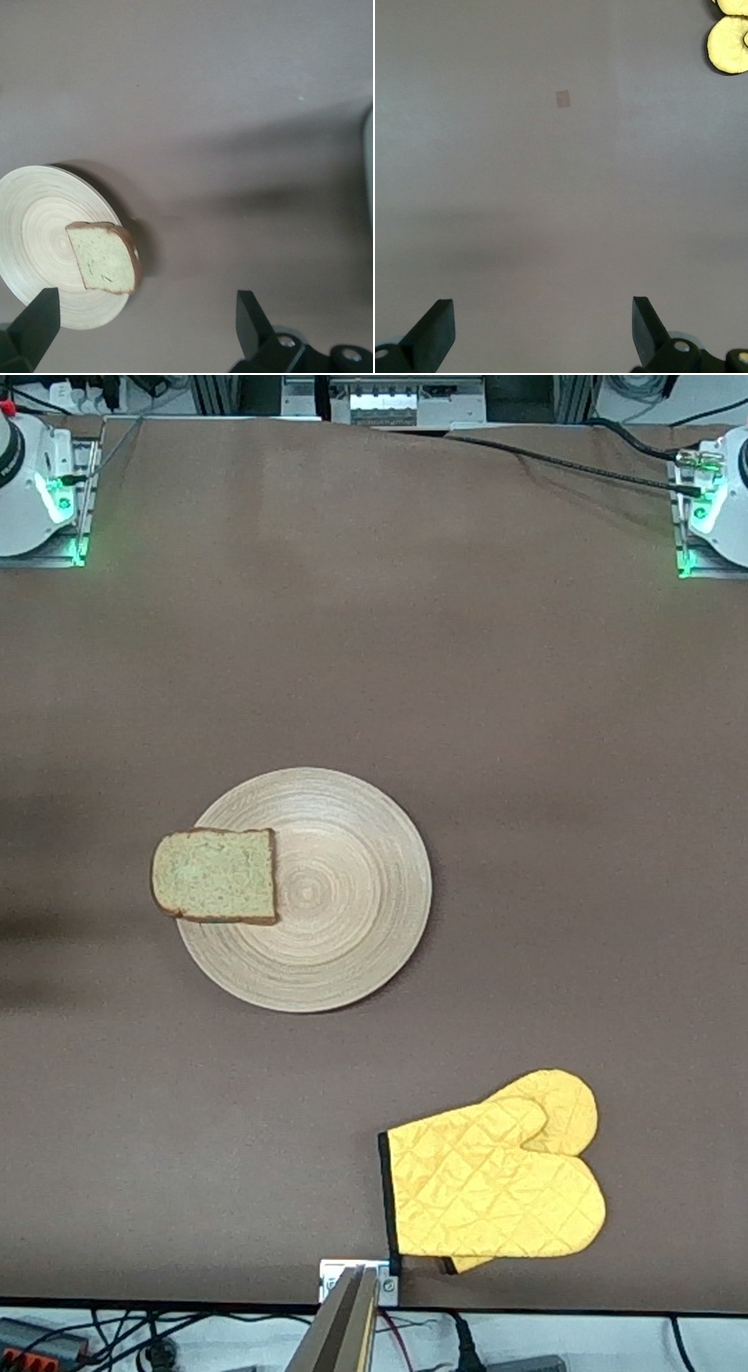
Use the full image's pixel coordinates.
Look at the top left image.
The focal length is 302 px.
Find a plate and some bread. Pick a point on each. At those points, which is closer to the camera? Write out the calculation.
Plate: pixel (25, 229), depth ~ 55.5 cm
Bread: pixel (104, 257), depth ~ 45.4 cm
Compare the depths: 45.4 < 55.5
Answer: bread
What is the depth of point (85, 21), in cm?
42.7
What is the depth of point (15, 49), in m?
0.479
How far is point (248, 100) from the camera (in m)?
0.380
